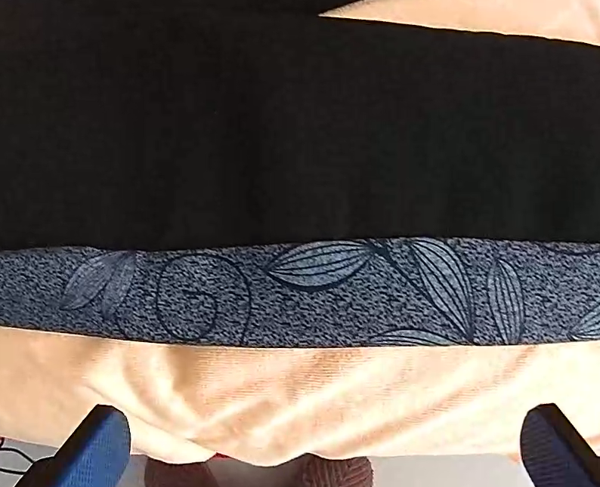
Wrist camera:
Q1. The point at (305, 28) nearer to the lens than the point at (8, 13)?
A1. yes

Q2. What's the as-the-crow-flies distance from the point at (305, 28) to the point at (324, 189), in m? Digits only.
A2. 0.081

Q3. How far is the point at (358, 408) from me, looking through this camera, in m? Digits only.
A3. 0.209

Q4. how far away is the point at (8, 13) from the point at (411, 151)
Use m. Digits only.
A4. 0.311

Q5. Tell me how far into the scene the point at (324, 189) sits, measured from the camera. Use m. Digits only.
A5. 0.203

